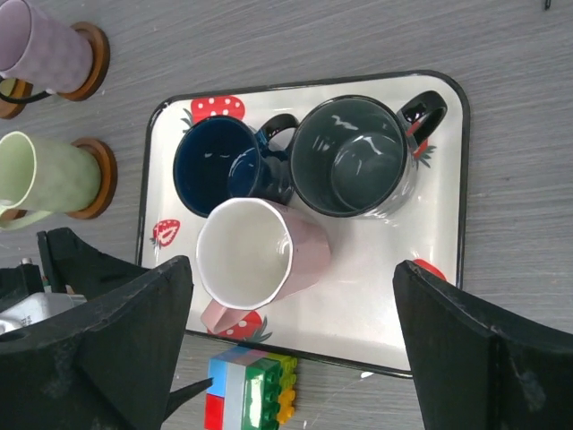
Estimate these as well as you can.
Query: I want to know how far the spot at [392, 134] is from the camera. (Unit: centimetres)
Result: 33.5
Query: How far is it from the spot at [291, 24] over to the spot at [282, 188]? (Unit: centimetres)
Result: 18.4
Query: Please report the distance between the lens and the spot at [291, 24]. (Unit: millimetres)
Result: 415
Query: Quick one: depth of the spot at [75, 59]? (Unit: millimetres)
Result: 505
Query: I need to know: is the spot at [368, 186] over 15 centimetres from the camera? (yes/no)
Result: yes
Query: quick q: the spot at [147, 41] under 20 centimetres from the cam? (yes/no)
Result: no
